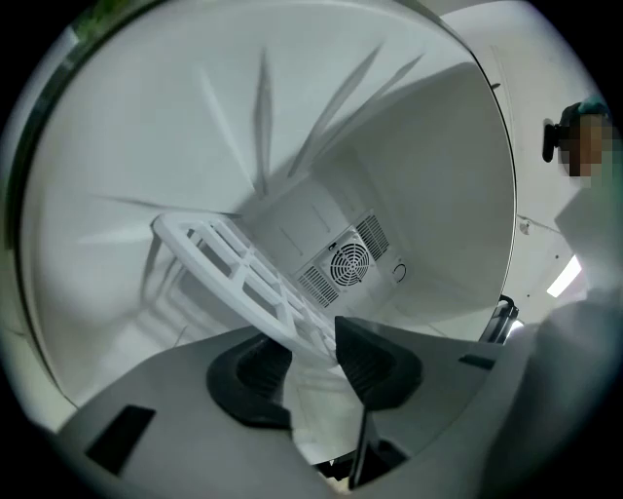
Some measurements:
Q: I want to know how far the spot at pixel (366, 189) is from the camera. [cm] Return JSON.
A: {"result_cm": 23.2}
Q: Would you say the spot at pixel (442, 220) sits under 9 centimetres away from the camera? Return JSON.
A: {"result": false}
Q: Guess how far the spot at pixel (261, 216) is from the lens. [cm] Return JSON.
A: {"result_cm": 19.7}
